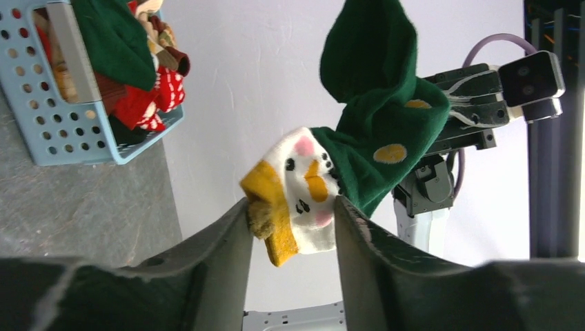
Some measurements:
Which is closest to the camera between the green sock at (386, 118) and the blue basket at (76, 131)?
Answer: the green sock
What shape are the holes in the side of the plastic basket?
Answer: The holes are round.
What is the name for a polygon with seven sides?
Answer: A heptagon
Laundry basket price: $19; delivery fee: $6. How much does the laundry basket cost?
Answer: The laundry basket costs $19.
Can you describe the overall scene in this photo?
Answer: A green fabric item with yellow spots and a white patch hangs over a white surface near dark gripper fingers. A light blue basket filled with green, red and other fabric items sits on a grey floor at the upper left. Dark robotic equipment with a cable is visible on the right.
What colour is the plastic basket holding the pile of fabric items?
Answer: Light greyish blue
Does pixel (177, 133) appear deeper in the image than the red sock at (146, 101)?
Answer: yes
